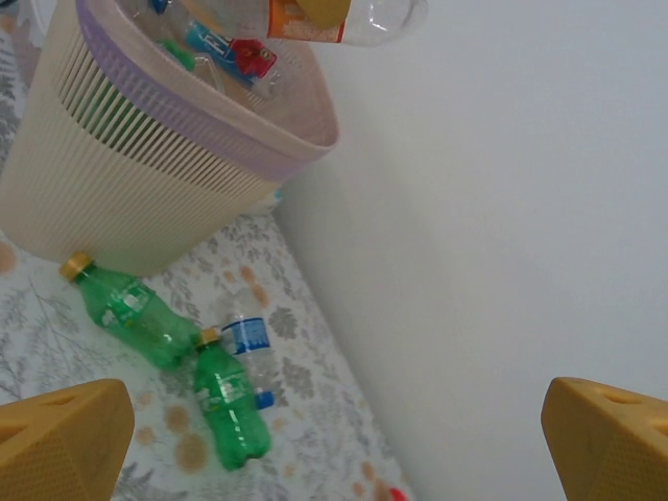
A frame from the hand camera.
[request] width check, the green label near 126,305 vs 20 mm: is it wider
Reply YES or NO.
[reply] YES
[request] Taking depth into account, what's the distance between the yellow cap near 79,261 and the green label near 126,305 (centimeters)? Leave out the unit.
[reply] 6.7
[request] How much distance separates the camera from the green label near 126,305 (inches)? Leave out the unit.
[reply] 16.7
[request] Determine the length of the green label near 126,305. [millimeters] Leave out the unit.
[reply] 53
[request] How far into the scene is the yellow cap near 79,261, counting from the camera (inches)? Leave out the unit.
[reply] 16.7
